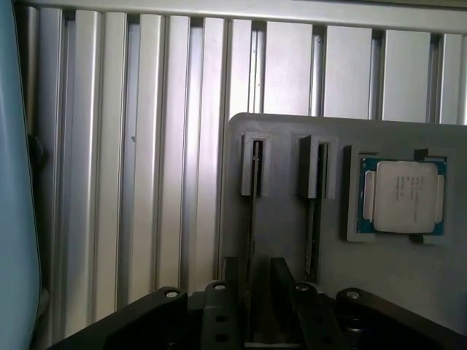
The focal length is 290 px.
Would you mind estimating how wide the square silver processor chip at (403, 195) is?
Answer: Just about 3.9cm.
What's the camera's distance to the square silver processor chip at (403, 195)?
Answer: Roughly 16.7cm from the viewpoint.
